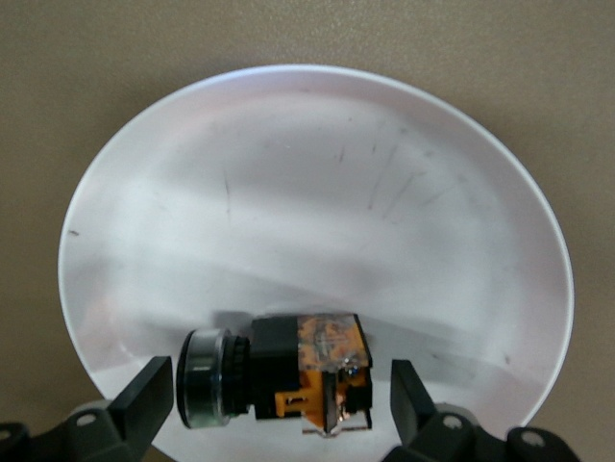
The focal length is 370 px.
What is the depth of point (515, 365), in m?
0.143
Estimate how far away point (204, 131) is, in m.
0.126
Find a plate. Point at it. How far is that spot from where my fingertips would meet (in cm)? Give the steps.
Where the fingertips would meet: at (285, 368), depth ≈ 16.4 cm
Plate: at (270, 190), depth ≈ 13.6 cm
Forward = object depth − fingertip depth = 13.6 − 16.4 = -2.8 cm
Right of the fingertips ≈ -0.4 cm
Down from the fingertips ≈ -7.5 cm
Straight-line distance = √(forward² + right² + down²) = √((-2.8)² + (-0.4)² + (-7.5)²) = 8.0 cm
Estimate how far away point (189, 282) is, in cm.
15.4
